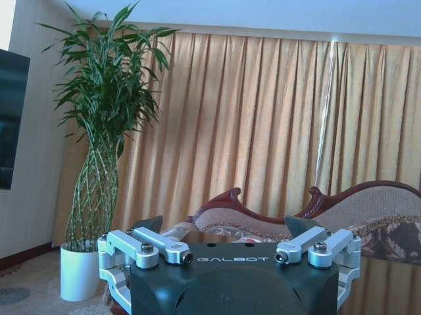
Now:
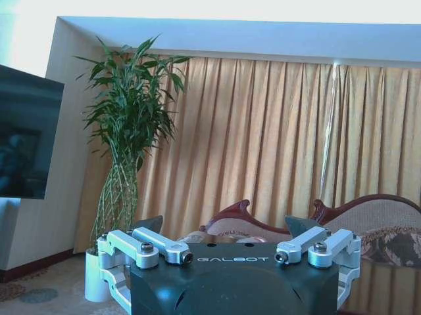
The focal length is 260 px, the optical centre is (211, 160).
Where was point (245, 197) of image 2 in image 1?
[235, 184]
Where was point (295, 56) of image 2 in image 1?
[290, 31]
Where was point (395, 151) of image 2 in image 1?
[394, 135]
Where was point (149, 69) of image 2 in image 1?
[130, 45]
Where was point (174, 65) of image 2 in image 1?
[158, 39]
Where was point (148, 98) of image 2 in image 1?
[129, 75]
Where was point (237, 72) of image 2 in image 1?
[227, 50]
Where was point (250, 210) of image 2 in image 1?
[241, 199]
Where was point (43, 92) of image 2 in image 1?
[4, 66]
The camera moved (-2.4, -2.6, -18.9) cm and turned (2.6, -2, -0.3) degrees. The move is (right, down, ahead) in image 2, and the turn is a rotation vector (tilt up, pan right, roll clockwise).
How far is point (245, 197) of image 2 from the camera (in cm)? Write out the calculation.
Match in image 1: (235, 184)
Lens distortion: small
With the camera's turn undone = (235, 184) rotated by (-2.6, 2, 0.3) degrees = (244, 196)
Parallax in x = 244 - 245 = -1 px, too small to triangulate
Depth by eye ≈ 260.5 cm
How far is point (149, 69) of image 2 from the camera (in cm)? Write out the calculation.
Match in image 1: (130, 45)
Lens distortion: small
With the camera's turn undone = (130, 45) rotated by (-2.6, 2, 0.3) degrees = (142, 60)
Parallax in y = 60 - 69 = -9 px, too small to triangulate
Depth by eye ≈ 251.2 cm
